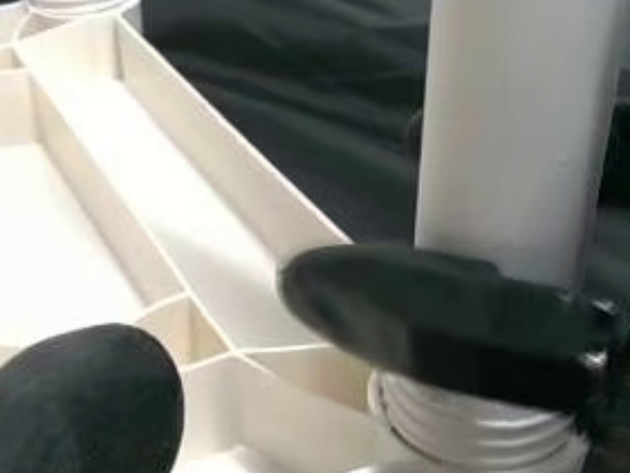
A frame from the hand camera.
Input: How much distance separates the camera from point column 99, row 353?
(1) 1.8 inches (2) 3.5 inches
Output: (2) 3.5 inches
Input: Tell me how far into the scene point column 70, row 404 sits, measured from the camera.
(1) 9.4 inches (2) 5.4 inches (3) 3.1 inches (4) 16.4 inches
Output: (3) 3.1 inches
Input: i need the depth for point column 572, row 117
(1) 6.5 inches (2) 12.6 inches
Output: (1) 6.5 inches
